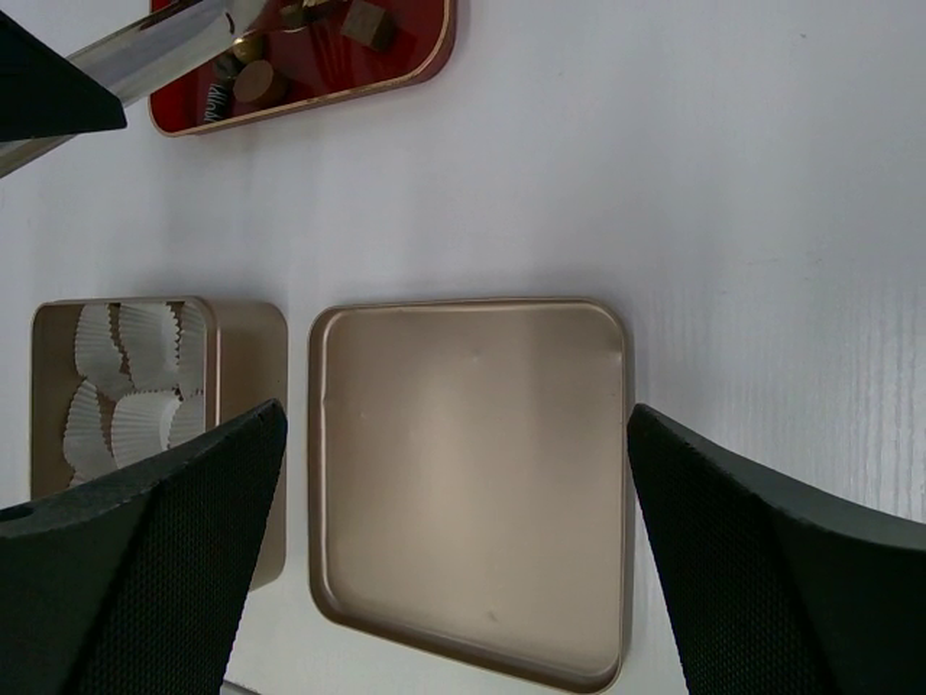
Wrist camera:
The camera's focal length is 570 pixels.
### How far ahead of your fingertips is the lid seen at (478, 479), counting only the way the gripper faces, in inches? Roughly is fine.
2 in

